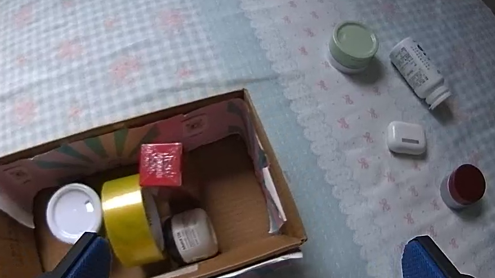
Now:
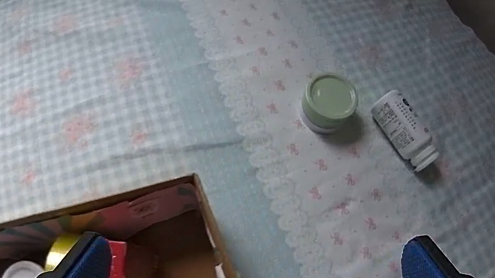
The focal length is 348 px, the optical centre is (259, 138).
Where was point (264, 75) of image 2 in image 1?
[294, 23]
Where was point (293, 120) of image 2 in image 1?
[321, 61]
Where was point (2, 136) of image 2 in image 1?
[48, 78]
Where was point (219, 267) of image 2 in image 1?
[266, 169]
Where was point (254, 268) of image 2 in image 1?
[290, 187]
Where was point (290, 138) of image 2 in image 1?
[319, 76]
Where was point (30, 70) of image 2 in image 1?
[74, 20]
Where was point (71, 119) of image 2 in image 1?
[118, 60]
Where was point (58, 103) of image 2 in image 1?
[104, 48]
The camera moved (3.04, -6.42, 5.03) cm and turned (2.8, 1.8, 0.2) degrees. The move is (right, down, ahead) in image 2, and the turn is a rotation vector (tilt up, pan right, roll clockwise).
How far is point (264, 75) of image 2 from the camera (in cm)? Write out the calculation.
In image 1: (294, 23)
Lens distortion: too large to triangulate
Depth ~ 46.8 cm
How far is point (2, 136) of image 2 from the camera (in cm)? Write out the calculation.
In image 1: (48, 78)
Lens distortion: too large to triangulate
Depth ~ 39.2 cm
